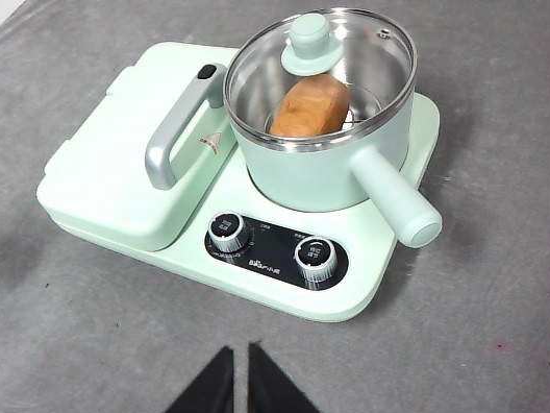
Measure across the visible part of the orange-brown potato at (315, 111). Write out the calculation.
Real size: about 5.1 cm
Opposite edges: (286, 97), (342, 124)
Apparent size = sqrt((342 - 286)^2 + (124 - 97)^2) = 62 px
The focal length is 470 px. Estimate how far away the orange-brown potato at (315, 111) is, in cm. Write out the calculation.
Distance from the camera = focal length * real size / apparent size = 470 * 5.1 / 62 = 38.7 cm
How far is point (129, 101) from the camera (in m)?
0.522
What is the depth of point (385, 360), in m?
0.393
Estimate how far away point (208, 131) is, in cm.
46.2
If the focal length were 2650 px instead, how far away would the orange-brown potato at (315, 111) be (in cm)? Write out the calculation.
Distance from the camera = focal length * real size / apparent size = 2650 * 5.1 / 62 = 218.0 cm
